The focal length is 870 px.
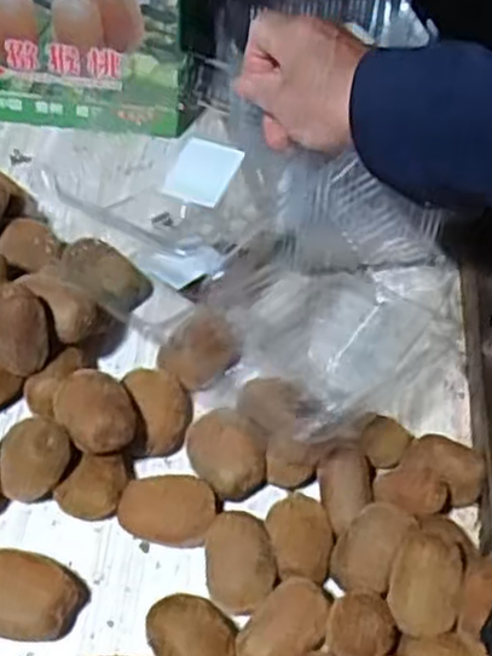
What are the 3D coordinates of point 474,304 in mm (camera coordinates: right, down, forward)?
(163, -15, 652)

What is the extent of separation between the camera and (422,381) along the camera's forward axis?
657mm

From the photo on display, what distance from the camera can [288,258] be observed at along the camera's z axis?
2.242 feet

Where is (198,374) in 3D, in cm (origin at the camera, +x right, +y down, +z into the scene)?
(-3.4, 3.4, 61.4)

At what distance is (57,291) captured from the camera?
599 mm

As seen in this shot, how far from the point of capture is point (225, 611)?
1.683 feet

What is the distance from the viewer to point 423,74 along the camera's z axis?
502 millimetres

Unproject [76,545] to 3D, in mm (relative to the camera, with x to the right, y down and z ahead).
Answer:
(-111, 142, 554)

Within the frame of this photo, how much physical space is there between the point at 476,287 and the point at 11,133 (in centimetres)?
44.4

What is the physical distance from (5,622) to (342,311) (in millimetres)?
346

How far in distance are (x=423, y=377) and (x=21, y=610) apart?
0.337 m

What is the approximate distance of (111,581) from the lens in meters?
0.538

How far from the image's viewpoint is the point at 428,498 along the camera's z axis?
543 millimetres

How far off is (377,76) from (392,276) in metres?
0.205

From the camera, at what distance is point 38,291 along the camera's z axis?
602 mm

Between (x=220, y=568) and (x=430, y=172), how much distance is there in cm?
25.9

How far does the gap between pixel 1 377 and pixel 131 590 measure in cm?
17.5

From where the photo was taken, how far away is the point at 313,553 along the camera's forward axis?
0.533 meters
